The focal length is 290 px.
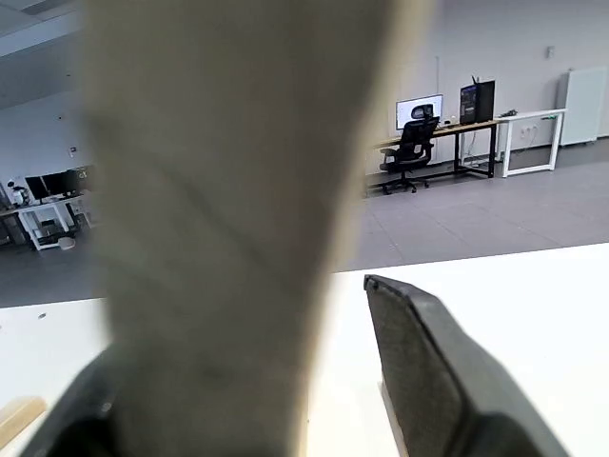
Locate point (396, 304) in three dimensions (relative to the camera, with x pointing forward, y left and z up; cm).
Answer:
(7.5, -2.5, -1.4)

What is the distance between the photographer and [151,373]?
2.41 inches

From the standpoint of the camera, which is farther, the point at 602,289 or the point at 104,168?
the point at 602,289

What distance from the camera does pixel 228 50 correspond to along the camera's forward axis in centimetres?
4.9

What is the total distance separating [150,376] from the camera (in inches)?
2.40

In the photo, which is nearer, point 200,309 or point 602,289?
point 200,309

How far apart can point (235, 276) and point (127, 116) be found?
0.113 ft

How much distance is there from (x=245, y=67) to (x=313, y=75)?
12mm

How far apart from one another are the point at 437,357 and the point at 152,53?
7.7 cm

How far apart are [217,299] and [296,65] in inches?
1.82

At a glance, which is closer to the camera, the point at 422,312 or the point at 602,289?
the point at 422,312

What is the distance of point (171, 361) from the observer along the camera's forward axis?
0.202ft

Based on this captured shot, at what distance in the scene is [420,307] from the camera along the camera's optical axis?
0.222 ft

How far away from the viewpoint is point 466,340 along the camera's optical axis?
6.1 centimetres

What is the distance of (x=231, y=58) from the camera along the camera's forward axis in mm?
49

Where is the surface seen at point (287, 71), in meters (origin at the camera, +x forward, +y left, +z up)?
(0.050, 0.002, 0.031)

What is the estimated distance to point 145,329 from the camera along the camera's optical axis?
0.061 metres
